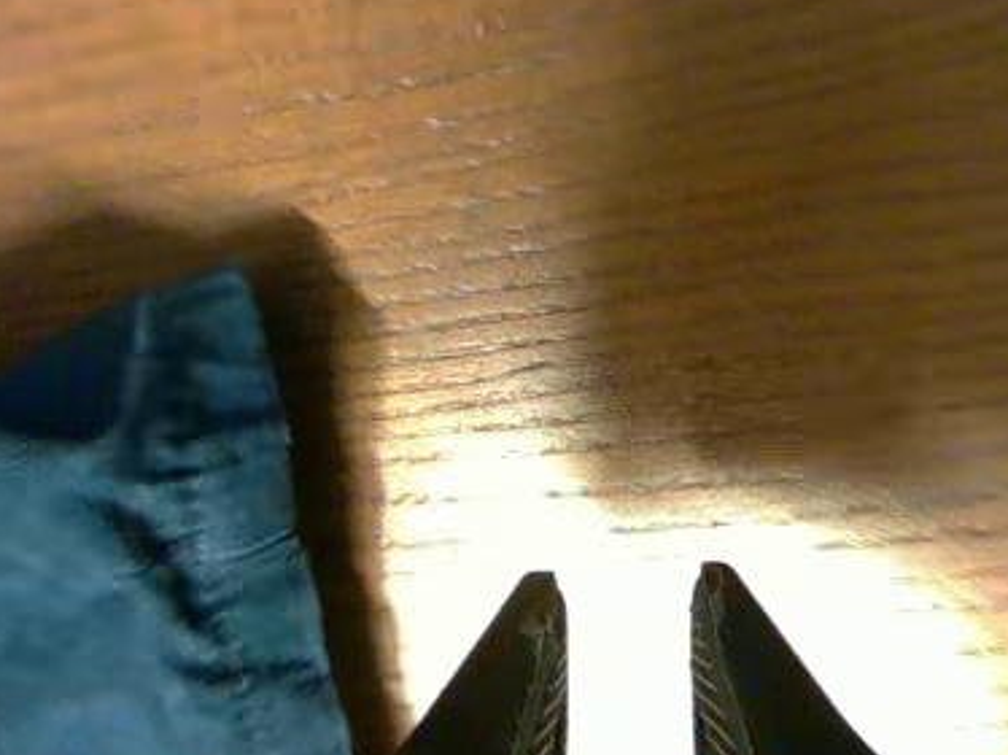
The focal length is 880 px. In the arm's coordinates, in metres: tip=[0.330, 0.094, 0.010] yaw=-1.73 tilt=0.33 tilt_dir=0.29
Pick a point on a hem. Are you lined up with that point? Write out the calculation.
Hem: at (173, 508)
Where the gripper would land: (648, 554)
Gap right in the picture ~ -0.065 m
Gap up in the picture ~ 0.006 m
Picture right, in the arm's axes = (cos(yaw), sin(yaw)) = (cos(-1.73), sin(-1.73)) = (-0.159, -0.987)
Picture up, in the arm's axes = (-sin(yaw), cos(yaw)) = (0.987, -0.159)
Move = gap right * picture right + gap up * picture up = -0.065 * (-0.159, -0.987) + 0.006 * (0.987, -0.159) = (0.016, 0.063) m
Goal = tip + move = (0.330, 0.094) + (0.016, 0.063) = (0.346, 0.157) m
Distance to move = sqrt(0.016**2 + 0.063**2) = 0.065 m
Lined up (within 0.02 m)? 0.065 >= 0.02, so no
